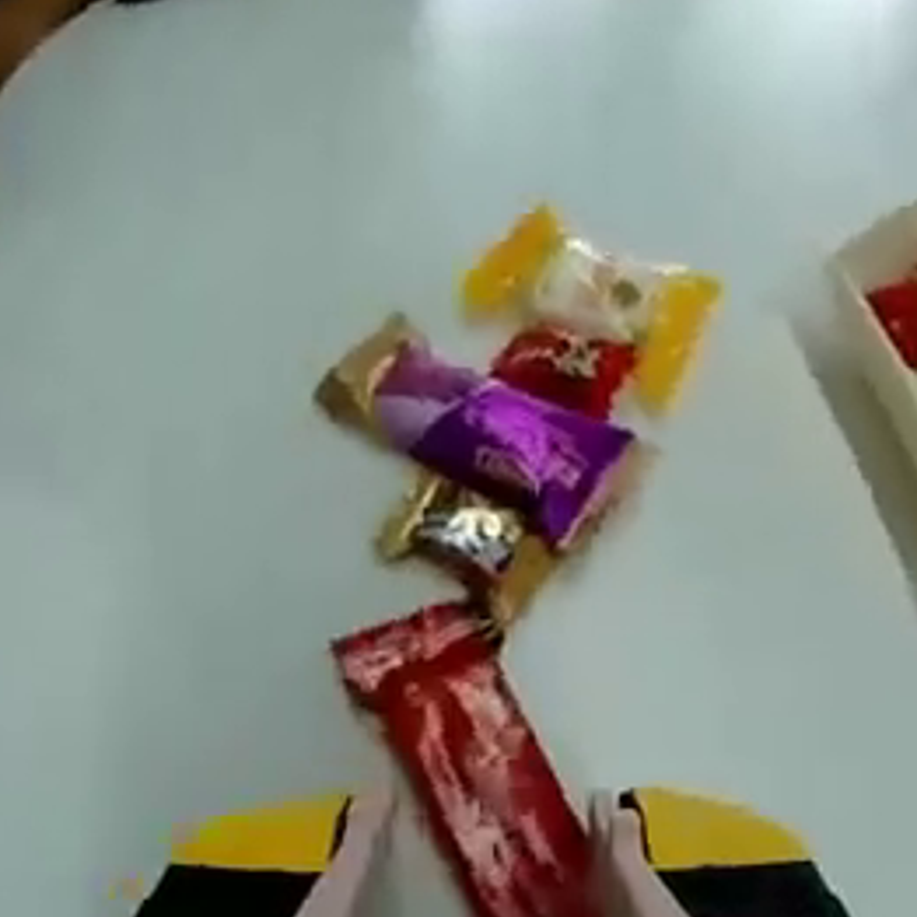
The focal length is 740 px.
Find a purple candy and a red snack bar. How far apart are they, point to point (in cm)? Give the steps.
Purple candy: pixel (467, 425), depth ≈ 18.9 cm
Red snack bar: pixel (505, 827), depth ≈ 13.6 cm
Gap across the image ≈ 8.3 cm
Depth gap = 18.9 - 13.6 = 5.3 cm
Total distance = √(gap across the image² + depth gap²) = √(8.3² + 5.3²) = 9.8 cm
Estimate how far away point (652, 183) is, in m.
0.288
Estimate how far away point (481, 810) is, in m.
0.138
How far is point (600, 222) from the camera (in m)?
0.269
